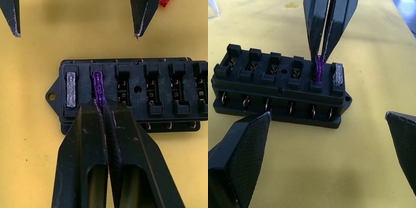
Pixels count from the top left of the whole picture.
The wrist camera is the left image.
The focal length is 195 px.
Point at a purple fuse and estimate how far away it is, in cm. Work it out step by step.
Location: (97, 83)
Opposite edges: (97, 71), (101, 109)
Span in the image = √((101 - 97)² + (109 - 71)²) = 38 px
True span ≈ 2.2 cm
Distance = focal length × true span / span in the image = 195 × 2.2 / 38 = 11.3 cm
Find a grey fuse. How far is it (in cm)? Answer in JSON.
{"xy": [72, 90], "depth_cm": 10.6}
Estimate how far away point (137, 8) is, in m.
0.114
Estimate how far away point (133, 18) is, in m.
0.120
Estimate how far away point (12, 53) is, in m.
0.134
